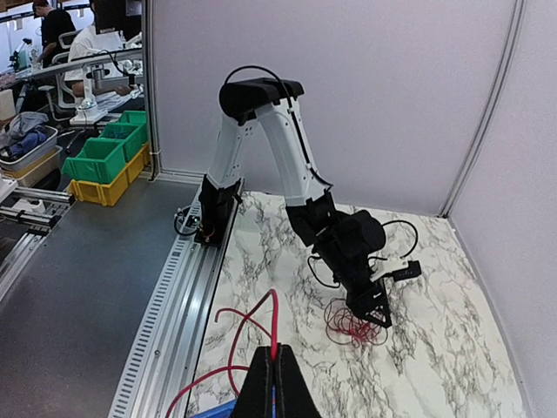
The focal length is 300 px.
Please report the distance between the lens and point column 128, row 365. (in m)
0.449 meters
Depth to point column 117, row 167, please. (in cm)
77.4 centimeters
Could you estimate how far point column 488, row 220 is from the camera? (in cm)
72.8 centimeters
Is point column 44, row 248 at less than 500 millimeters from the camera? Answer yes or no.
no
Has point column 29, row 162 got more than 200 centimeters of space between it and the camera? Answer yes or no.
no
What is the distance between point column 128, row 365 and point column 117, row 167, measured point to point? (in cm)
54.3 centimeters
